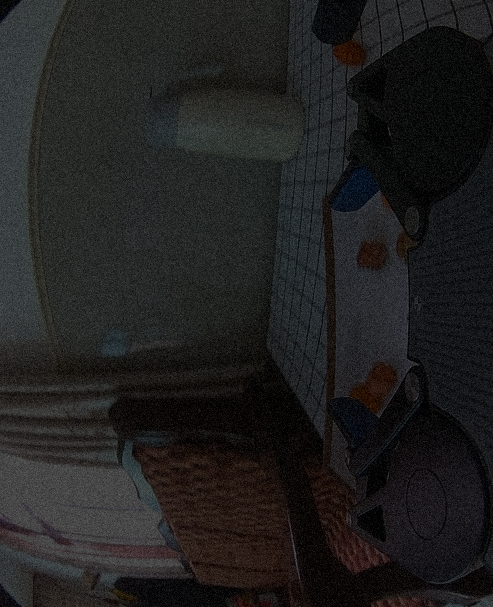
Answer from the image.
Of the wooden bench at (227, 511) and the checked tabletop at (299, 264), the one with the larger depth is the wooden bench.
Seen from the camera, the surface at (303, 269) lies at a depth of 0.481 m.
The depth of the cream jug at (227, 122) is 0.394 m.
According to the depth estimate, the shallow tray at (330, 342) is 0.314 m from the camera.
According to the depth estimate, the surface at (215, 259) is 0.619 m from the camera.
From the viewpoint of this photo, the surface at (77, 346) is 0.606 m away.
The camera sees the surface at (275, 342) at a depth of 0.629 m.
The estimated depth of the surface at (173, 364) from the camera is 0.691 m.
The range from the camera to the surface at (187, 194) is 0.552 m.
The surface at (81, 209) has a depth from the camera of 0.500 m.
